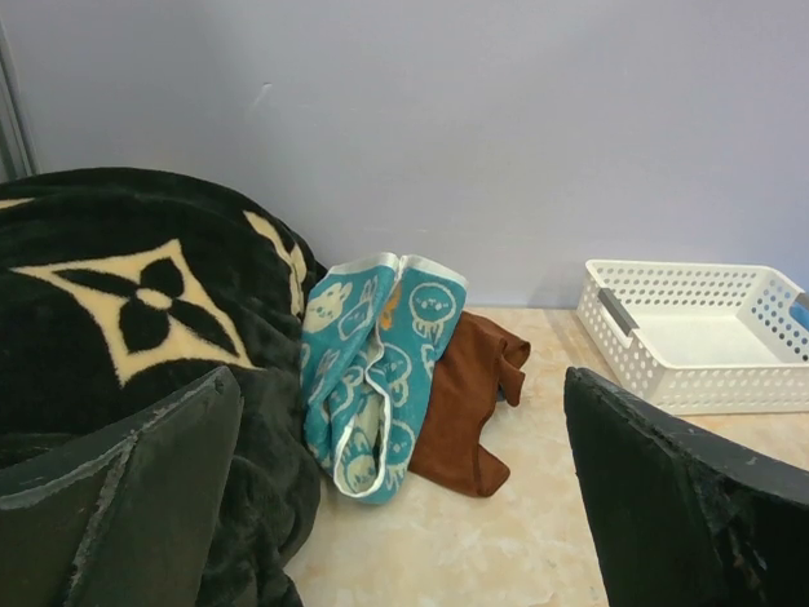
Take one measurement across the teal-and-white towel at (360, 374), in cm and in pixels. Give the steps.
Real size ≈ 20.0 cm
Edge pixels: (327, 472), (401, 257)
Size in the image = √((401 - 327)² + (472 - 257)²) = 227 px
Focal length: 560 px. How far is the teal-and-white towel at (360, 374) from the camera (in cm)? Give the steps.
Distance from the camera = focal length · real size / size in the image = 560 · 20.0 / 227 = 49.3 cm
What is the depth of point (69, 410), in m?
0.276
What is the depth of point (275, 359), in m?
0.427
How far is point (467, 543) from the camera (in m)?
0.469
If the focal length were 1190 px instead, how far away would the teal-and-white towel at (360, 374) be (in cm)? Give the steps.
Distance from the camera = focal length · real size / size in the image = 1190 · 20.0 / 227 = 104.8 cm
